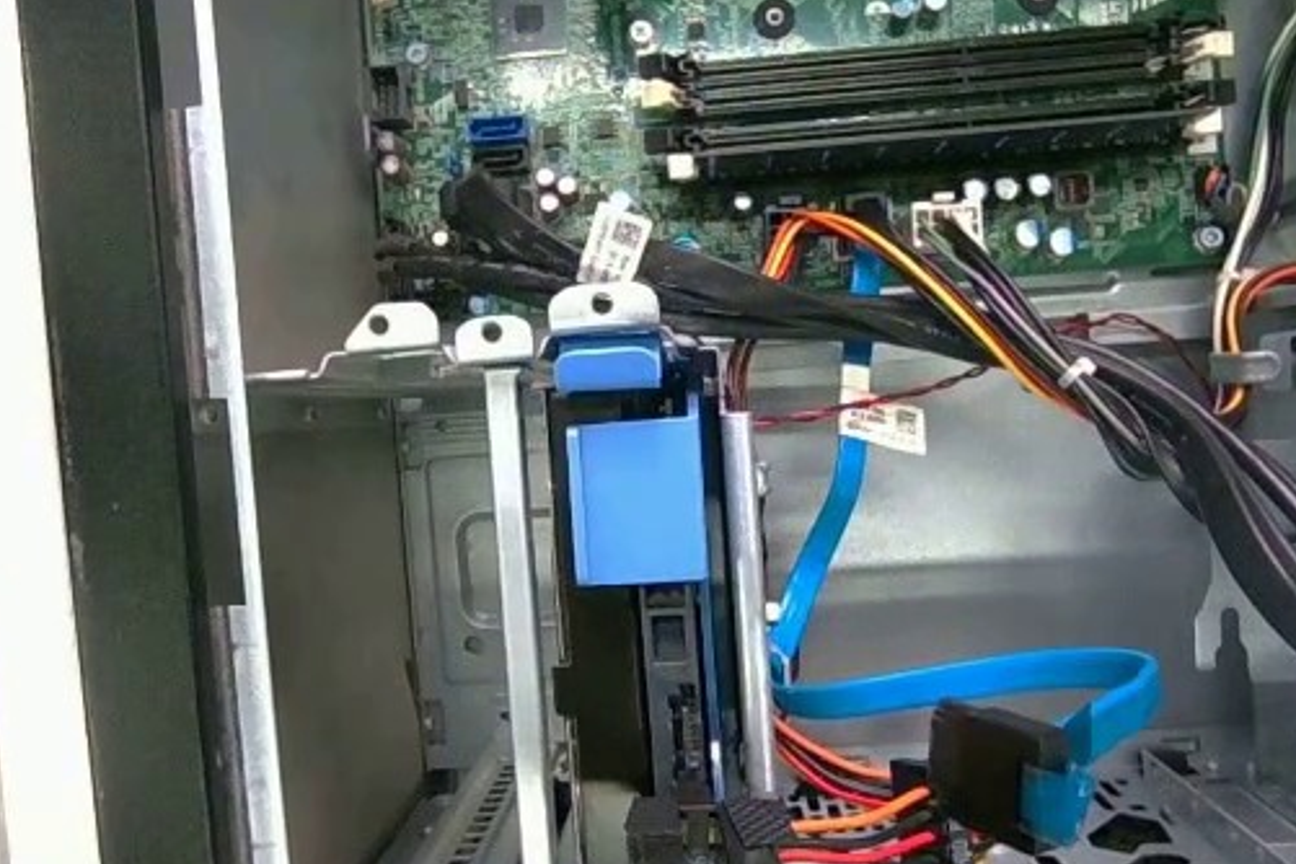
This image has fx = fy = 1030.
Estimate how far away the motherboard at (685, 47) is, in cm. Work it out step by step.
Actual size ≈ 24.1 cm
Edges: (368, 47), (1230, 47)
Size in pixels = 1230 − 368 = 862 px
Distance from the camera = focal length × actual size ÷ size in pixels = 1030 × 24.1 ÷ 862 = 28.8 cm
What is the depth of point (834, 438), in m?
0.320
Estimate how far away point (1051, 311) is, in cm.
30.2
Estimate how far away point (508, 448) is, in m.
0.169
